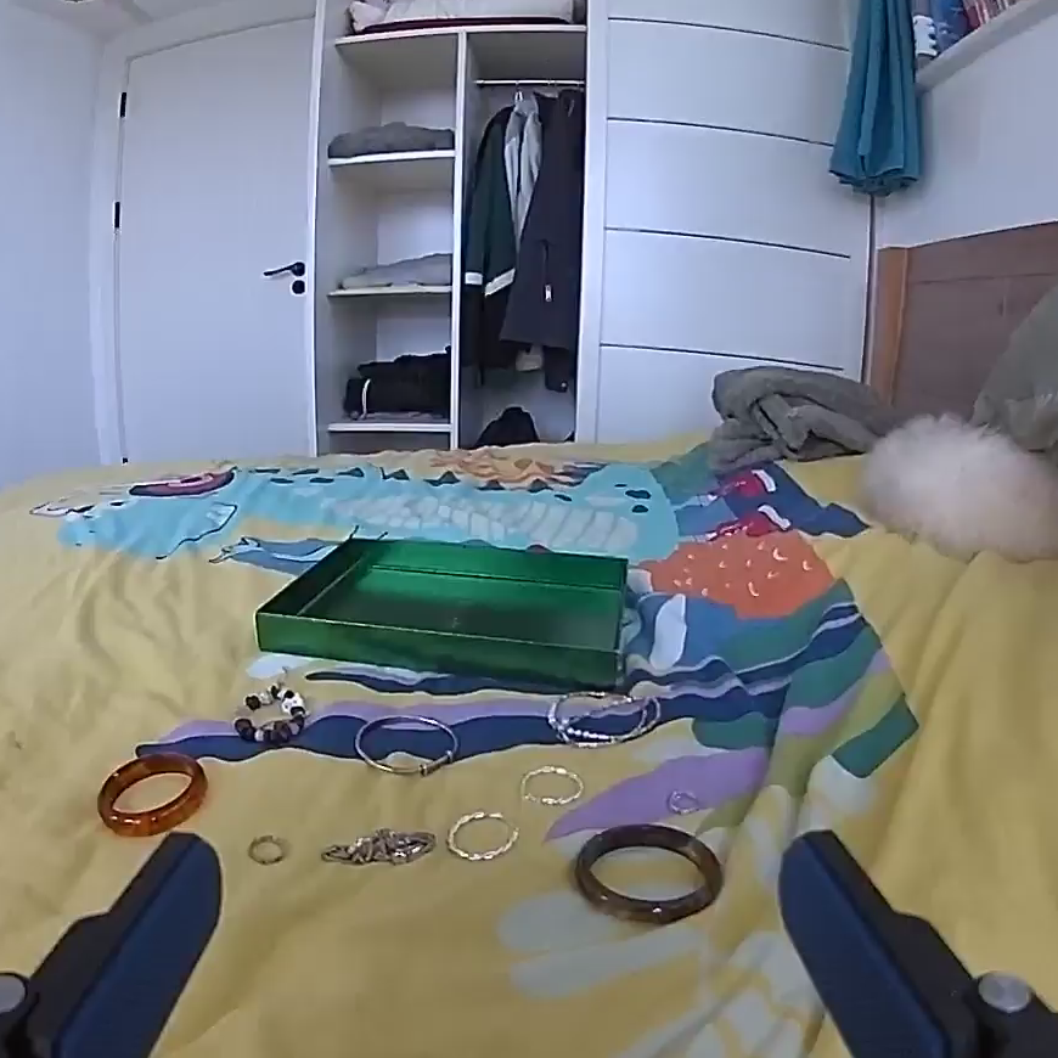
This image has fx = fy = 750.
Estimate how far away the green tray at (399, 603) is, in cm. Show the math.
Physical size ≈ 31.8 cm
Edges: (278, 592), (620, 624)
Apparent size = √((620 − 278)² + (624 − 592)²) = 343 px
Depth = focal length × physical size / apparent size = 750 × 31.8 / 343 = 69.5 cm
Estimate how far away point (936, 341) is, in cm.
117.7
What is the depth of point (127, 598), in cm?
71.2
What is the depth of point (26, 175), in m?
1.871
